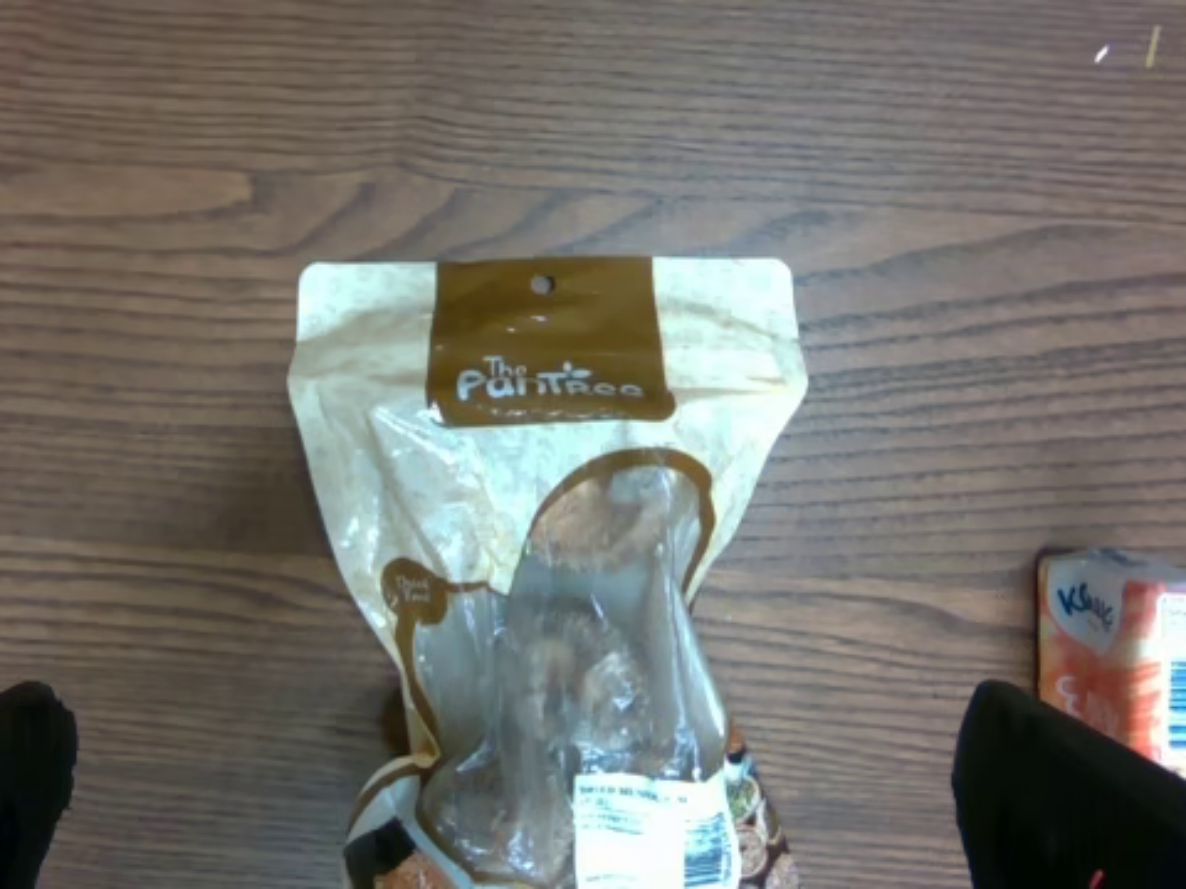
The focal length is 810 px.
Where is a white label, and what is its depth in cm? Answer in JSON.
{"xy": [656, 830], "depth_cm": 22.9}
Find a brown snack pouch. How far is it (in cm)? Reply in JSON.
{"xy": [547, 403], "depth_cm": 22.6}
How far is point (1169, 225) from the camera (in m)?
0.258
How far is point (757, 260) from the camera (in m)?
0.257
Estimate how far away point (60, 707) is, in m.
0.096
